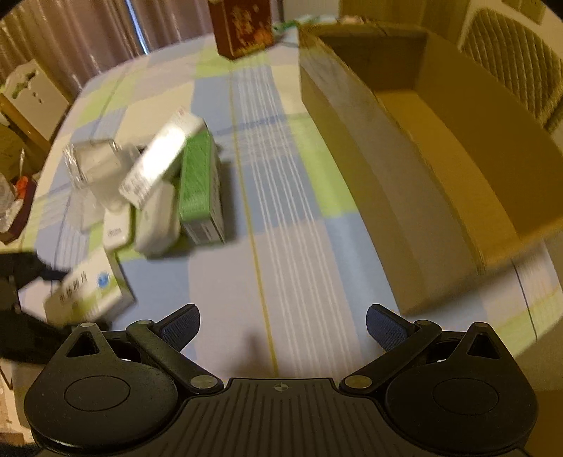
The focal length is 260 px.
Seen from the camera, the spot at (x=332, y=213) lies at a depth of 0.268 metres.
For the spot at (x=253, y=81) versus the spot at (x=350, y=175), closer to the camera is the spot at (x=350, y=175).
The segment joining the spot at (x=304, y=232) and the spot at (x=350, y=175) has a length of 0.077 metres.
